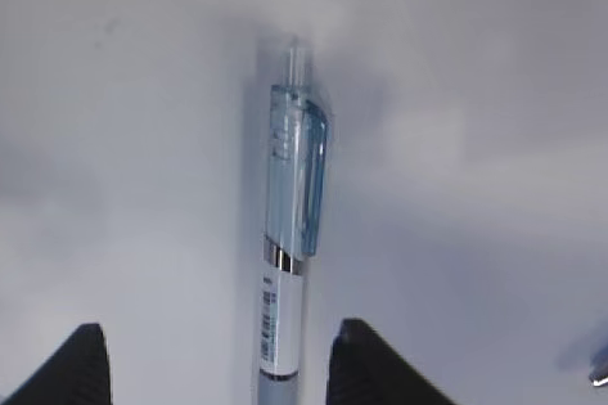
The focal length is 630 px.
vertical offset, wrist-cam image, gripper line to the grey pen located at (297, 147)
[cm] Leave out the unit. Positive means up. 1.7
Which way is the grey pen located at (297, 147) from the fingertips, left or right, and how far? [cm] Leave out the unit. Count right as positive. 2.4
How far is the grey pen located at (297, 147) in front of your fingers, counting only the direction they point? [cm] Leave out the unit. 6.4
